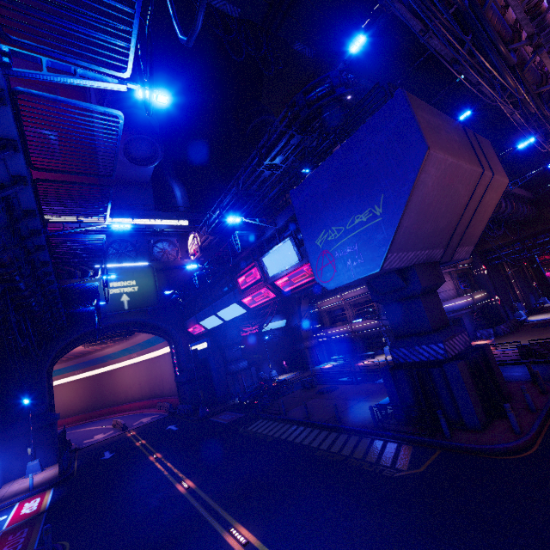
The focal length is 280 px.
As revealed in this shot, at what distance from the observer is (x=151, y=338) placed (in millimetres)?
40969

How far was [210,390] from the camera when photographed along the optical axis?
111 ft

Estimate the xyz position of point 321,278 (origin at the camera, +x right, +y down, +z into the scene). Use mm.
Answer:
(2484, 160, 14586)

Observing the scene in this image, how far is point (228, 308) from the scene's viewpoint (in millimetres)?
24891

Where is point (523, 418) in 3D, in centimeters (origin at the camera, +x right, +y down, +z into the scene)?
(1032, 593, 1141)

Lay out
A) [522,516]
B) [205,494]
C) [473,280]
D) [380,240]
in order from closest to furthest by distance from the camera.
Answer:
[522,516]
[380,240]
[205,494]
[473,280]

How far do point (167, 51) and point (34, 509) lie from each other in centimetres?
7395

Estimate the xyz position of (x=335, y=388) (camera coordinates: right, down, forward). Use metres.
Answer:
(5.33, 10.02, 24.19)

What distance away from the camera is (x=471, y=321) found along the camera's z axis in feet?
98.1

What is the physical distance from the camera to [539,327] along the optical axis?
88.1 feet

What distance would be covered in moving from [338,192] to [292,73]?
74081mm

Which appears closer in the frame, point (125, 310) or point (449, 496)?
point (449, 496)

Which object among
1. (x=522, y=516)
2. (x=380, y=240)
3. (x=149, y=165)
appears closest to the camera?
(x=522, y=516)

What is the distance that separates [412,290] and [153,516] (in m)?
15.6

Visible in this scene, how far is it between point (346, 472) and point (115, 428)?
116 ft

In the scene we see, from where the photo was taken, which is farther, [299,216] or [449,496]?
[299,216]

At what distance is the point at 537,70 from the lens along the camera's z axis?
1412 cm

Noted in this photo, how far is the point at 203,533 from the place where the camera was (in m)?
9.88

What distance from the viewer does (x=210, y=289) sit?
27719 mm

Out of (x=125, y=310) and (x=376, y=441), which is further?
(x=125, y=310)

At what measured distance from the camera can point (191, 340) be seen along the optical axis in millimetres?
34781

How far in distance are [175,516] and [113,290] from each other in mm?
25690

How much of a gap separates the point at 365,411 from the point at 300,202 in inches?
523
